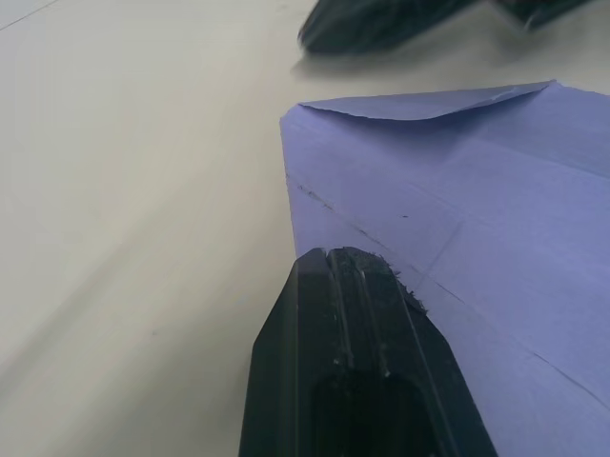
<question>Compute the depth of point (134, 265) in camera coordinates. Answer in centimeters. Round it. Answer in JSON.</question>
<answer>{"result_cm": 11}</answer>
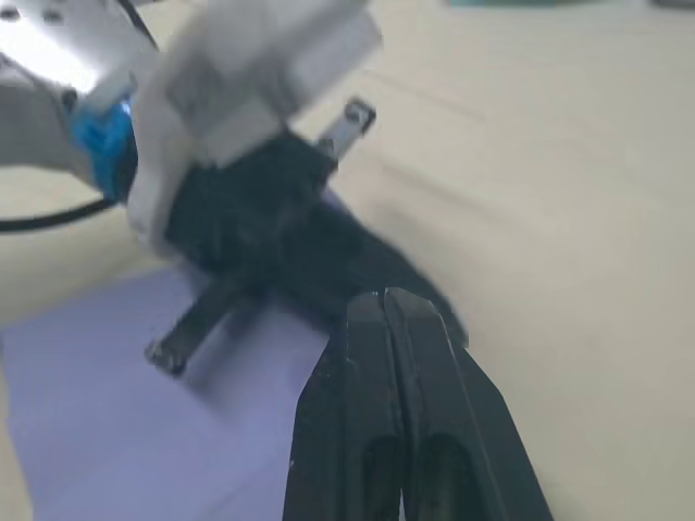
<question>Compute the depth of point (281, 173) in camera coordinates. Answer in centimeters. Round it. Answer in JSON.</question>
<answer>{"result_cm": 13}</answer>
